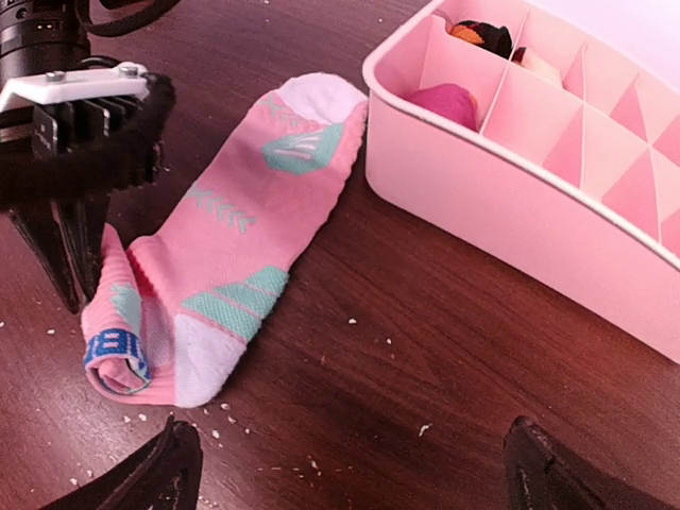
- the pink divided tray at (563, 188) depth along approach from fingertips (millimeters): 68
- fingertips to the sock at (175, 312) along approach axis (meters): 0.077
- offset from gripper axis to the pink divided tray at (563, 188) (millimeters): right 89 / up 59
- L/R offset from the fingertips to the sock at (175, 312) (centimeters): left 8.7
